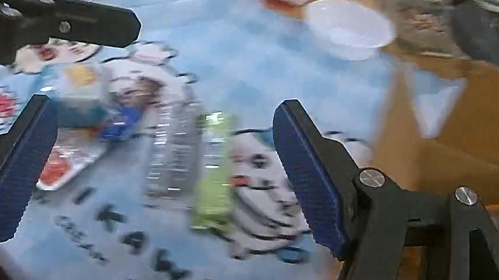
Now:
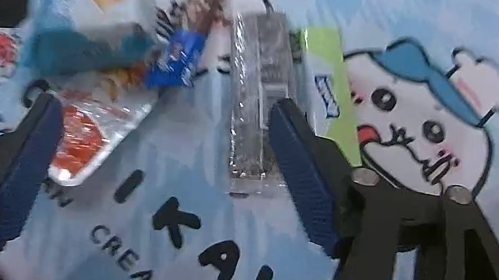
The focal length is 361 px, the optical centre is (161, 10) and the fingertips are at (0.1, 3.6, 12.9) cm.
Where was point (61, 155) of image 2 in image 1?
[44, 173]
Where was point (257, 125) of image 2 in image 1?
[168, 168]
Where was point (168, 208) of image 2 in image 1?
[106, 210]
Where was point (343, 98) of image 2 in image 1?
[226, 158]
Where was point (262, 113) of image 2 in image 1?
[171, 161]
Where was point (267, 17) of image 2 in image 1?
[187, 104]
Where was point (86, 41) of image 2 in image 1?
[64, 107]
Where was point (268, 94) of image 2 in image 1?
[178, 150]
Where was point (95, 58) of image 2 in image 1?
[69, 119]
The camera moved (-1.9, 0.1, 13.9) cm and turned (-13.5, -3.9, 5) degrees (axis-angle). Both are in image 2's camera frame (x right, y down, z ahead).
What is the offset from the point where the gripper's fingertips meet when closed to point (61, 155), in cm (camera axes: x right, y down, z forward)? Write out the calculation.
Same point in image 1: (44, 173)
Lens distortion: too large to triangulate
Depth by eye ≈ 18.9 cm
Right of the camera ≈ -5.7 cm
Down from the camera ≈ 8.3 cm
From the fingertips = (right, down, depth) − fingertips = (-5.7, 8.3, 18.9) − (0.1, 3.6, 12.9) = (-5.8, 4.7, 6.0) cm
If I closed now, would that point be between the fingertips? no
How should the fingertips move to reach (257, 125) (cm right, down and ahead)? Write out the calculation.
Same point in image 1: (168, 168)
Lens distortion: too large to triangulate
Depth by eye ≈ 19.3 cm
Right of the camera ≈ 5.5 cm
Down from the camera ≈ 6.6 cm
From the fingertips = (right, down, depth) − fingertips = (5.5, 6.6, 19.3) − (0.1, 3.6, 12.9) = (5.4, 3.0, 6.4) cm
If I closed now, would that point be between the fingertips? no
